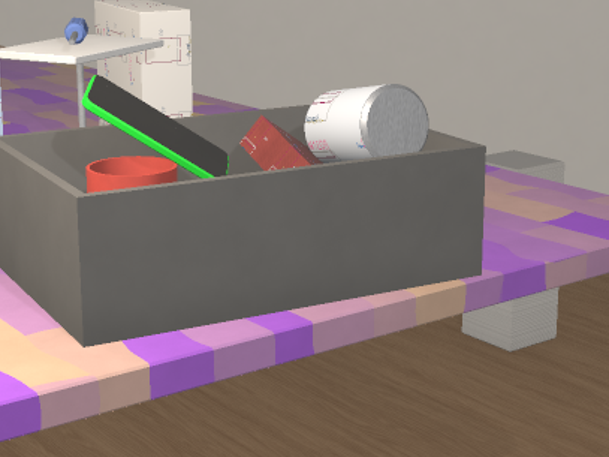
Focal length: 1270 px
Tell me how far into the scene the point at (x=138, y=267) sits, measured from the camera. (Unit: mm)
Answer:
992 mm
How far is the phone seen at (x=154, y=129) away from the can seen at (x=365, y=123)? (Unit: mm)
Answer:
189 mm
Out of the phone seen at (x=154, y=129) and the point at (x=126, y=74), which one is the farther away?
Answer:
the point at (x=126, y=74)
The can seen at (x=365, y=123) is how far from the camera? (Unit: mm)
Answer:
1130 mm
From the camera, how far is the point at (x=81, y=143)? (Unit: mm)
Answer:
1210 mm
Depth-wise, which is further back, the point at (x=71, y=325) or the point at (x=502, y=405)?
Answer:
the point at (x=502, y=405)
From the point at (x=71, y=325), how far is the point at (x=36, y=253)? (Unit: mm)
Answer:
92 mm
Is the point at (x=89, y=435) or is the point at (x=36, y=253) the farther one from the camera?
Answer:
the point at (x=89, y=435)
